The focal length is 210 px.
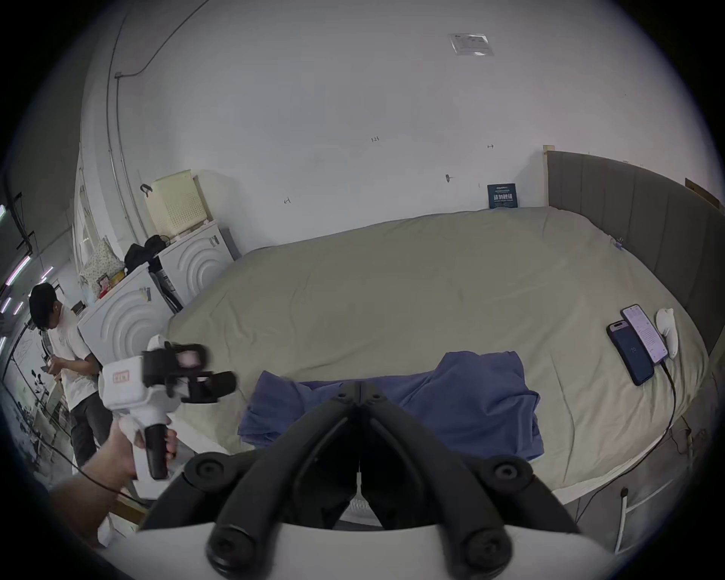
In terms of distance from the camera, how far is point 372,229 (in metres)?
1.07

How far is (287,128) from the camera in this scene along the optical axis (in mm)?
985

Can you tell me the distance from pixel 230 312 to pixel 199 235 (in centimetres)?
91.4

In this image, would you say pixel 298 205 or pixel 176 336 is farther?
pixel 298 205

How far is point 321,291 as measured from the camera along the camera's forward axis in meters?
0.64

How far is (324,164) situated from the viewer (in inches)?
42.82

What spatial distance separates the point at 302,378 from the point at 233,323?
0.40 m

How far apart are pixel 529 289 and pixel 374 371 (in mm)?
391

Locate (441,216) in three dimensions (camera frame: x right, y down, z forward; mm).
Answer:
(405, -377, 1006)

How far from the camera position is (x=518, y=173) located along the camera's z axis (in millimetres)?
862

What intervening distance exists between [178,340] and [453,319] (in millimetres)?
953

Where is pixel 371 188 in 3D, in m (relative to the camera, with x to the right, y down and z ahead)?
(0.049, -0.574, 1.118)

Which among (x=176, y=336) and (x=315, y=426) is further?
(x=176, y=336)

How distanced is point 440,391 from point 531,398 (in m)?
0.12

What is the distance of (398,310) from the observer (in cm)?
47.7

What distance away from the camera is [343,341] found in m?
0.44

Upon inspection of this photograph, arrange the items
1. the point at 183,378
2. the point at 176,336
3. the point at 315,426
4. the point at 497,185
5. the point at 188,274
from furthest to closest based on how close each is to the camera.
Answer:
the point at 188,274, the point at 497,185, the point at 176,336, the point at 183,378, the point at 315,426

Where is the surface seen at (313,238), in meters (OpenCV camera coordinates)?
(-0.328, -0.346, 1.374)

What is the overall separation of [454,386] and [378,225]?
1004 mm

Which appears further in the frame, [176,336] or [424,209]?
[424,209]

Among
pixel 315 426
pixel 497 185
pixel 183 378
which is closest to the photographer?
pixel 315 426

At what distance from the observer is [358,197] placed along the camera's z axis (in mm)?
1161

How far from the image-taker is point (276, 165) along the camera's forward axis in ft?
3.72
